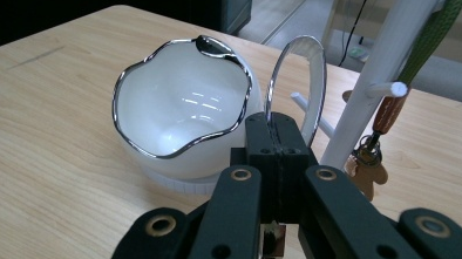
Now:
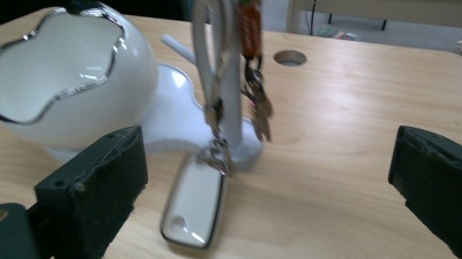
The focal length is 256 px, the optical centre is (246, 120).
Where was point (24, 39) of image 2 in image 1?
[143, 62]
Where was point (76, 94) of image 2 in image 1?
[213, 138]
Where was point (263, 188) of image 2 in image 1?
hidden
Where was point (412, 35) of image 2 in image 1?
[442, 69]
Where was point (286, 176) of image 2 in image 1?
hidden
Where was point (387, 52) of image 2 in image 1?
[453, 107]
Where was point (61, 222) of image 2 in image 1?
on the gripper
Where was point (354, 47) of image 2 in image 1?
[420, 97]
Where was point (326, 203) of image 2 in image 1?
out of view
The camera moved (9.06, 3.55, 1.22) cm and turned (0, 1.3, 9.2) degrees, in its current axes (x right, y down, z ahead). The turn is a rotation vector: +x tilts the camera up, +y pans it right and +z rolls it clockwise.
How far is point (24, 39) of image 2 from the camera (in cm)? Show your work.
Match in image 1: (143, 62)
Lens distortion: small
With the camera's turn undone = (143, 62) rotated by (0, -1.3, -9.2) degrees = (128, 79)
Shift in x = 128 - 24 = 104 px
Pixels from centre = 128 - 246 = -118 px
Depth = (focal length · move right - pixels from centre · move ahead) / shift = (256 · 9.06 - (-118) · 1.22) / 104 = (2319.36 - (-143.96)) / 104 = 2463.32 / 104 = 23.7 cm
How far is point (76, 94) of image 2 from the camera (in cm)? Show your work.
Match in image 1: (213, 138)
Lens distortion: small
With the camera's turn undone = (213, 138) rotated by (0, -1.3, -9.2) degrees = (210, 144)
Shift in x = 210 - 76 = 134 px
Pixels from centre = 210 - 246 = -36 px
Depth = (focal length · move right - pixels from centre · move ahead) / shift = (256 · 9.06 - (-36) · 1.22) / 134 = (2319.36 - (-43.92)) / 134 = 2363.28 / 134 = 17.6 cm
